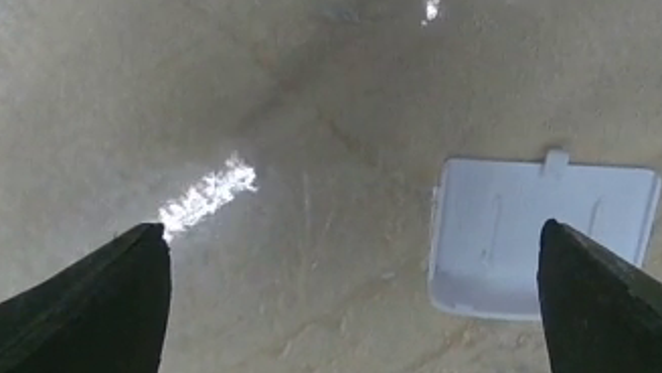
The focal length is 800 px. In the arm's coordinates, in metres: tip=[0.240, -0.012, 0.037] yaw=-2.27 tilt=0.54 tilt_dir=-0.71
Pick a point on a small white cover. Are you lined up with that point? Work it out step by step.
Small white cover: at (494, 205)
Where the gripper would land: (352, 187)
Offset right in the picture ≈ 0.032 m
Offset up in the picture ≈ -0.006 m
Picture right, in the arm's axes = (cos(yaw), sin(yaw)) = (cos(-2.27), sin(-2.27)) = (-0.644, -0.765)
Picture up, in the arm's axes = (-sin(yaw), cos(yaw)) = (0.765, -0.644)
Move = offset right · picture right + offset up · picture up = 0.032 · (-0.644, -0.765) + (-0.006) · (0.765, -0.644) = (-0.025, -0.021) m
Goal = tip + move = (0.240, -0.012) + (-0.025, -0.021) = (0.215, -0.033) m
Distance to move = √((-0.025)² + (-0.021)²) = 0.033 m
Lined up (within 0.02 m)? 0.033 ≥ 0.02, so no
